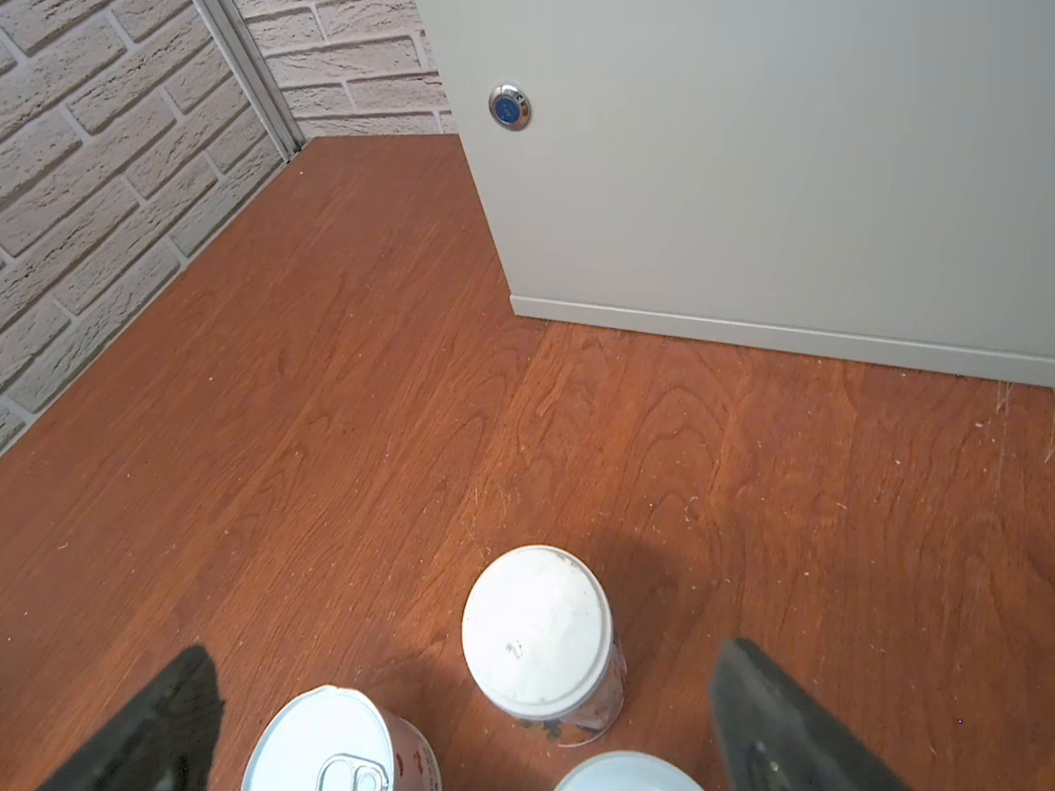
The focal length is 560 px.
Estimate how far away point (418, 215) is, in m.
0.63
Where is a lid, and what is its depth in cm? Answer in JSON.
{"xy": [537, 620], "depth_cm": 24.3}
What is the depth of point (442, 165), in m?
0.68
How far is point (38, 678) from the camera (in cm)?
40.2
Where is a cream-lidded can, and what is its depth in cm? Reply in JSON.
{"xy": [344, 775], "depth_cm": 24.3}
